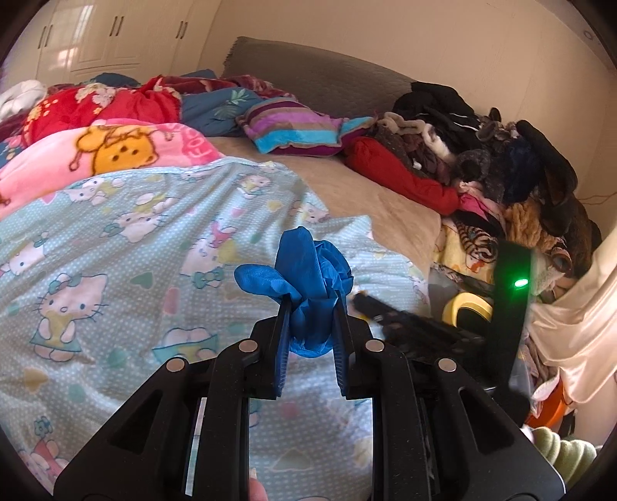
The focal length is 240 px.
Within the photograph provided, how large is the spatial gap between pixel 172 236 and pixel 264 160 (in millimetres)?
453

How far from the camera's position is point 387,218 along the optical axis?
0.602 meters

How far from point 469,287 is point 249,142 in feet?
3.465

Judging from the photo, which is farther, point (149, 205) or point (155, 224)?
point (149, 205)

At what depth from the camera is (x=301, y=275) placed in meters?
0.112

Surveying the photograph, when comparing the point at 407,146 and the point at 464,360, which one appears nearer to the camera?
the point at 464,360

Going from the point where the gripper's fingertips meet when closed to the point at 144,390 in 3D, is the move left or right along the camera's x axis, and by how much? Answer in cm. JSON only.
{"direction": "left", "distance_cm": 4.8}

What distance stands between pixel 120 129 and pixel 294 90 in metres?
1.473

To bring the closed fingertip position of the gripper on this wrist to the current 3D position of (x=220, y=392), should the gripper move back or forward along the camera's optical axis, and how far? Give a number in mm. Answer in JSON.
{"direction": "back", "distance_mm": 79}

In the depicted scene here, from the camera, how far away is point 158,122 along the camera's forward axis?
1.661 ft

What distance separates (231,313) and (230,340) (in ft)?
0.112

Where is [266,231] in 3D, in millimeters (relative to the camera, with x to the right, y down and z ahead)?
(-64, -22, 361)

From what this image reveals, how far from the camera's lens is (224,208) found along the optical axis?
35.5 cm

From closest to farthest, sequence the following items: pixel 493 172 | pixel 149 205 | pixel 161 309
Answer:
pixel 161 309
pixel 149 205
pixel 493 172

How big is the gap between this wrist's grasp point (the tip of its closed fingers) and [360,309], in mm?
93

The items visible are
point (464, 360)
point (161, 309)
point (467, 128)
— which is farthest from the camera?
point (467, 128)

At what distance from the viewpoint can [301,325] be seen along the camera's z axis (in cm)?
10.5

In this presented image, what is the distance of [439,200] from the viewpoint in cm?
83.3

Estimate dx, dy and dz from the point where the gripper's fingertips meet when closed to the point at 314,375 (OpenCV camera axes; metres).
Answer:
(0.006, 0.093, 0.077)

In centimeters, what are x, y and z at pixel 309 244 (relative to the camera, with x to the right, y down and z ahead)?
(0.0, 0.0, 11.9)

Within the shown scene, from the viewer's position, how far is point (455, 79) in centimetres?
111.4

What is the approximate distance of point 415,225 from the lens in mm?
645

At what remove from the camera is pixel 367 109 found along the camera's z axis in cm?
132.7

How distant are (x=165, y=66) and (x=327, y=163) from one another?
248.1 cm

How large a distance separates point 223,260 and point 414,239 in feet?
1.543

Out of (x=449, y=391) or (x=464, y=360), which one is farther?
(x=464, y=360)

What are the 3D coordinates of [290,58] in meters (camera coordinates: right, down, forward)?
(-0.135, -1.439, 1.405)
